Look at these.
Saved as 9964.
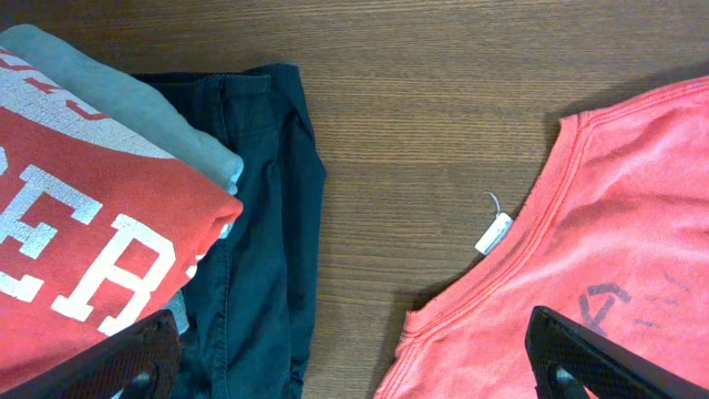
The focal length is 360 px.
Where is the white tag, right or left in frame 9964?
right
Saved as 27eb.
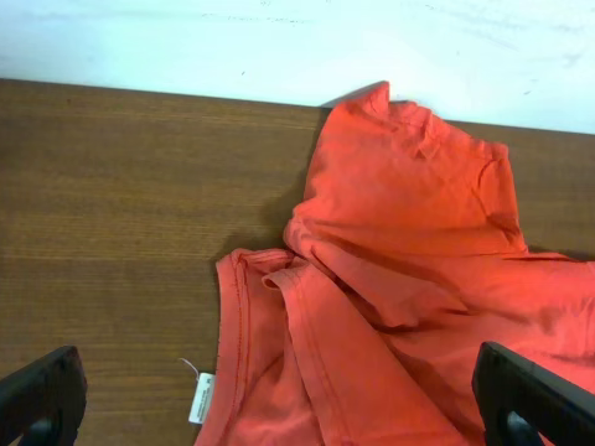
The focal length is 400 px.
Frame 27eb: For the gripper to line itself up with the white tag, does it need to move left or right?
left
